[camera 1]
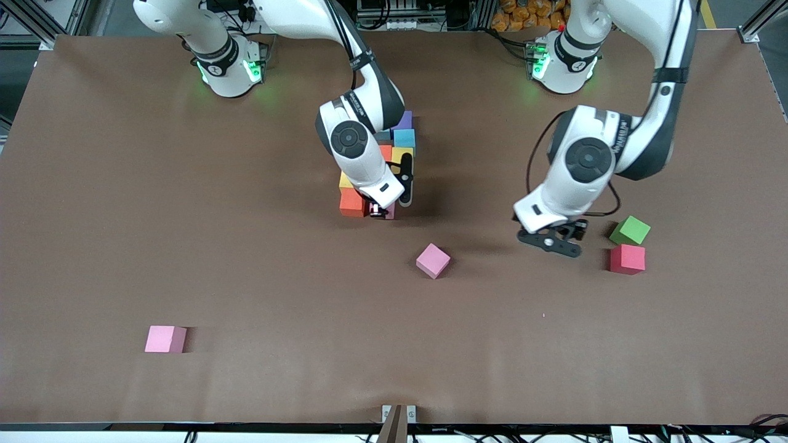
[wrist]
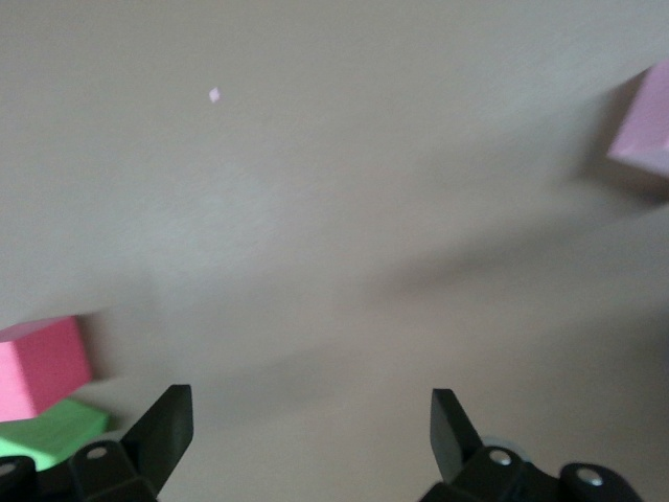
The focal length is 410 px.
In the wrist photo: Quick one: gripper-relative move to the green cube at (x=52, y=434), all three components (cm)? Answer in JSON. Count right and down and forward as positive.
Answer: {"right_cm": -21.8, "down_cm": 9.5, "forward_cm": 14.9}
